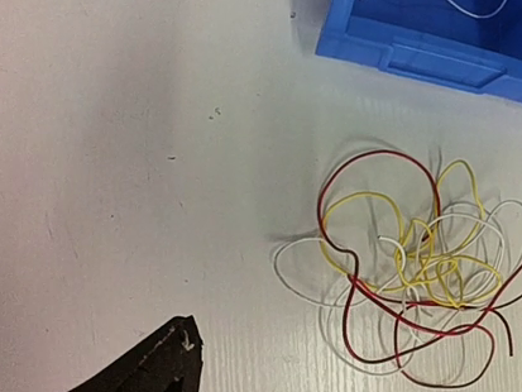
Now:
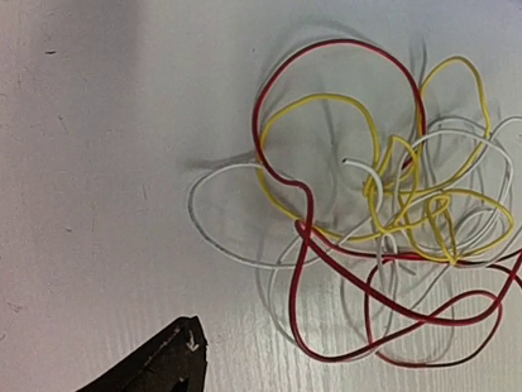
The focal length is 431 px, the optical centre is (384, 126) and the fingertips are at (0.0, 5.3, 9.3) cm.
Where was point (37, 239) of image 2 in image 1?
[162, 286]
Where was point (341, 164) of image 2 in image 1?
[377, 239]
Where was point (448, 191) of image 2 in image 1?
[455, 257]
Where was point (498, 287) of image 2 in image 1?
[494, 327]
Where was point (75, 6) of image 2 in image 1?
[187, 126]
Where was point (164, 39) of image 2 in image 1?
[254, 151]
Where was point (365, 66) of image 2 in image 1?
[397, 168]
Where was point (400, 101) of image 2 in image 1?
[422, 192]
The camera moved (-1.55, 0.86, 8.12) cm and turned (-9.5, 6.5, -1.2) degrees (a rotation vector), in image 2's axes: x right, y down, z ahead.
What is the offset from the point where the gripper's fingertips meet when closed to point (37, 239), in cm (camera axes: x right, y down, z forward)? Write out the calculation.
Match in image 1: (162, 286)
Lens distortion: too large to triangulate
Depth by eye ≈ 12.9 cm
Right of the camera ≈ -13.9 cm
Down from the camera ≈ 4.5 cm
Offset = (right, down, depth) - fingertips = (-13.9, 4.5, 12.9) - (0.0, 5.3, 9.3) = (-13.9, -0.8, 3.6) cm
Is that point where the fingertips would close? no
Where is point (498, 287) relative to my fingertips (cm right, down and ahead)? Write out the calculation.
Match in image 1: (494, 327)
Lens distortion: too large to triangulate
Depth by eye ≈ 21.6 cm
Right of the camera ≈ 6.1 cm
Down from the camera ≈ 8.7 cm
Offset = (right, down, depth) - fingertips = (6.1, 8.7, 21.6) - (0.0, 5.3, 9.3) = (6.1, 3.4, 12.3) cm
Is that point where the fingertips would close? no
